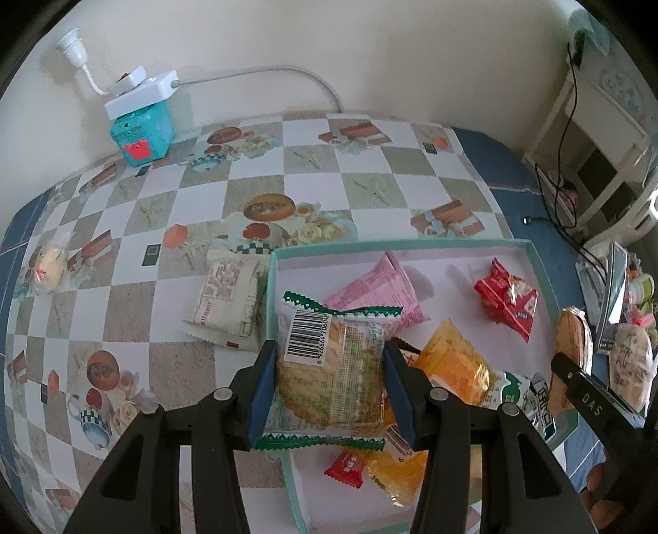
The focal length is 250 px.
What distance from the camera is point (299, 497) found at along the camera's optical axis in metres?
0.137

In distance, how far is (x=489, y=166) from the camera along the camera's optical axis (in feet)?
1.086

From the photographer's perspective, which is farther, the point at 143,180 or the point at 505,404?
the point at 143,180

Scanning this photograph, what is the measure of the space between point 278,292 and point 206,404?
13.6 cm

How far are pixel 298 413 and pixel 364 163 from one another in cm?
29.0

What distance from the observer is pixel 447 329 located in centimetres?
14.7

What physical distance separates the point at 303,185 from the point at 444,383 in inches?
9.36

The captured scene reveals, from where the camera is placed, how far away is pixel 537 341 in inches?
8.06

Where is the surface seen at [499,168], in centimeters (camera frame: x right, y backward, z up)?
(30.2, -33.6, 20.1)

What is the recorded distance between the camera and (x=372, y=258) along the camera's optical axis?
0.220 m

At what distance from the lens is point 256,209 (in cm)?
24.8

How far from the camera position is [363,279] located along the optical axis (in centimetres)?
17.8

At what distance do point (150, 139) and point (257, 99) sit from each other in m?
0.172

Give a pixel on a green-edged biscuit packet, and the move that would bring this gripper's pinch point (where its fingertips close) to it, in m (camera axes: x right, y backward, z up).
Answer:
[333, 370], offset (0.003, 0.026, -0.003)

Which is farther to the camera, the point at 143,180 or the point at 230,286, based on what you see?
the point at 143,180

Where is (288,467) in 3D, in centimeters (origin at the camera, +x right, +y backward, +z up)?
(-2.6, -13.3, -12.2)

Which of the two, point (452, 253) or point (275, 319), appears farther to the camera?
point (452, 253)

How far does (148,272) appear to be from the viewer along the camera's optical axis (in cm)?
20.8
